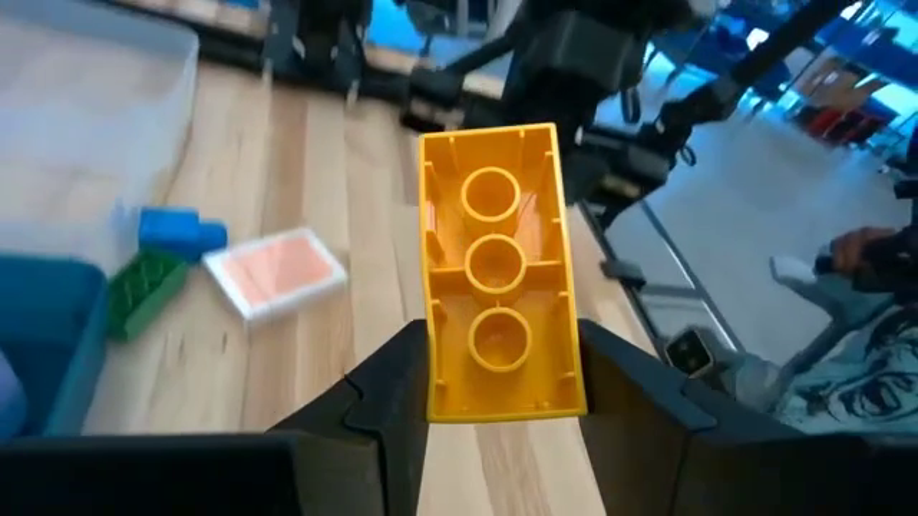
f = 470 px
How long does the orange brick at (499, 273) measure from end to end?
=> close to 6.5cm
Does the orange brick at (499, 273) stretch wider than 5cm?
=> No
